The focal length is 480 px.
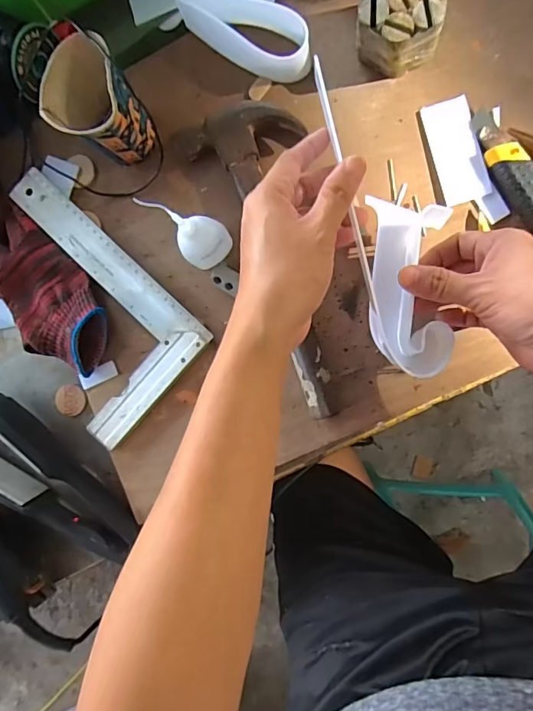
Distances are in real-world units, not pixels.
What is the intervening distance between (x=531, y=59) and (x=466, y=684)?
519mm

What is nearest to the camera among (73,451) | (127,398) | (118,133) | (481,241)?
(481,241)

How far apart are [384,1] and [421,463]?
0.984 meters

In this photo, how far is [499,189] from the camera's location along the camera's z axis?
0.414 m

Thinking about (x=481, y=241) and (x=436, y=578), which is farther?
(x=436, y=578)

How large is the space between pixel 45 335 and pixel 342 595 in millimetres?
389

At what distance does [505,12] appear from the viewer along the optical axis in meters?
0.419

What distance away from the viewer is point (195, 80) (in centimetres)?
47.7

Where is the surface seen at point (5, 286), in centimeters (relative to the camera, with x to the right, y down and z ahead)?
(-26.1, -6.9, 48.0)

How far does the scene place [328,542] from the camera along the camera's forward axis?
0.507m

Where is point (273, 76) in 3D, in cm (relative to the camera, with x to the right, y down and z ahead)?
(0.7, -26.0, 44.7)

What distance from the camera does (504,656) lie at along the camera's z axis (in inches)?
14.73

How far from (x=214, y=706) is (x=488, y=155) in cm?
45.0

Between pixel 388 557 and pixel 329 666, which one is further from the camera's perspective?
pixel 388 557

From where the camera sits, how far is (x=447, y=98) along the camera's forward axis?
0.428 metres

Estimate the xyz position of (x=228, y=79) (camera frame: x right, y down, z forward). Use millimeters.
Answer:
(-37, -272, 471)

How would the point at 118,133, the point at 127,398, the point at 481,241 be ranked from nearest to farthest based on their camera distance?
the point at 481,241 → the point at 118,133 → the point at 127,398

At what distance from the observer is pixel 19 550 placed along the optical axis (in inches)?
18.88

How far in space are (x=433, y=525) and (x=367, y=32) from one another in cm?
105.7

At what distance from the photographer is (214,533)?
0.271 m

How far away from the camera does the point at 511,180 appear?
40.4cm

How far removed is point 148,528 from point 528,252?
0.297 metres

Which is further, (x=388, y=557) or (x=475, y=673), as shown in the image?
(x=388, y=557)
